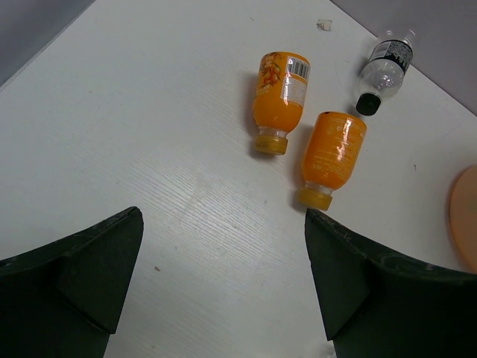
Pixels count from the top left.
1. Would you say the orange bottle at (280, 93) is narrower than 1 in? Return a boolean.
false
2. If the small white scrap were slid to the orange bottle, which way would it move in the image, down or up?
down
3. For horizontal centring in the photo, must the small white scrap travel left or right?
left
